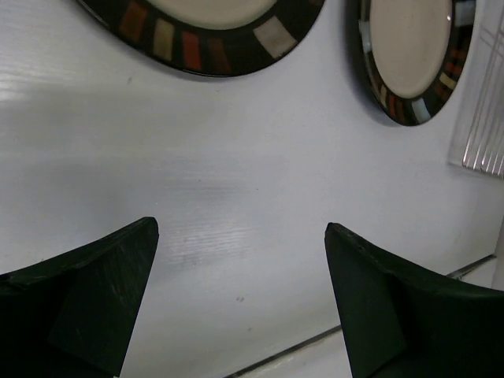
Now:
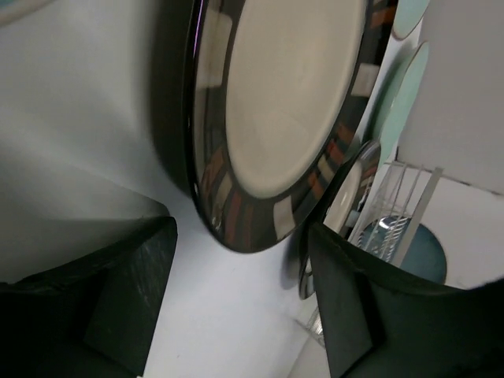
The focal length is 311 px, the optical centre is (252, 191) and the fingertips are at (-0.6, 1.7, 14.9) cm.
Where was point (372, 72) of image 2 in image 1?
out of view
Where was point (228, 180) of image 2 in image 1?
[165, 25]
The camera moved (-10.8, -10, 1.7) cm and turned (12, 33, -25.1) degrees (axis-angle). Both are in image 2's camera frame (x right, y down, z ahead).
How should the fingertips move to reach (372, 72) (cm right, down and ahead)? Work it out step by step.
Match in image 1: out of view, so can't triangulate
Depth by eye ≈ 25.9 cm
Right of the camera ≈ 10.2 cm
Down from the camera ≈ -10.1 cm
Offset = (right, down, depth) - fingertips = (10.2, -10.1, 25.9) - (-0.6, 1.7, 14.9) = (10.8, -11.8, 11.0) cm
Between the fingers? no
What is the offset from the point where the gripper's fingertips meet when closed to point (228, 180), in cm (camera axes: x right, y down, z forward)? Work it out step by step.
Match in image 1: (165, 25)
Lens distortion: small
Without the rotation = (165, 25) rotated by (-12, -33, 25.1) degrees = (35, -3)
Disparity in x = 35 - 228 = -193 px
Pixels from centre = 35 - 252 = -217 px
Depth = (focal length × move right - pixels from centre × move ahead) / disparity = (311 × (-10.8) - (-217) × 1.7) / (-193) = (-3358.8 - (-368.9)) / (-193) = -2989.9 / (-193) = 15.5 cm
Right of the camera = (x - centre x) × depth / focal length = (228 - 252) × 15.5 / 311 = -1.2 cm
Down from the camera = (y - centre y) × depth / focal length = (180 - 191) × 15.5 / 311 = -0.5 cm
Offset = (right, down, depth) - fingertips = (-1.2, -0.5, 15.5) - (-0.6, 1.7, 14.9) = (-0.6, -2.2, 0.6) cm
Between the fingers? no
